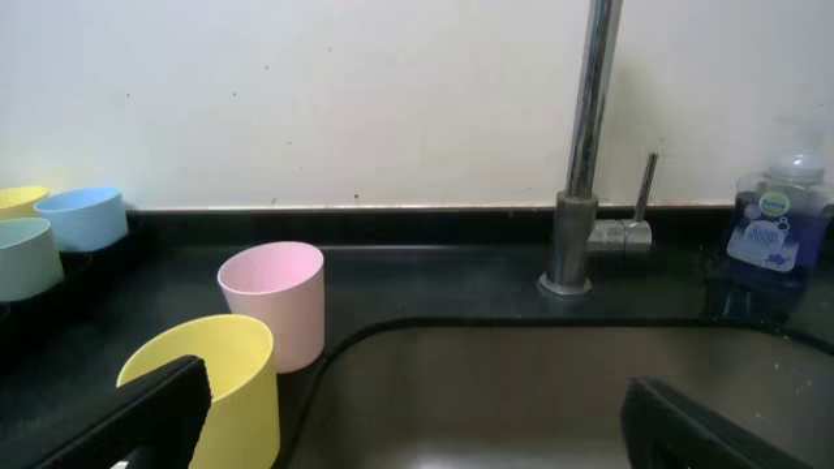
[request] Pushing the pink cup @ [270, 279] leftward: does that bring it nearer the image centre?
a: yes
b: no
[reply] b
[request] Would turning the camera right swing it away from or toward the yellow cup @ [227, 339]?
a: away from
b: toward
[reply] a
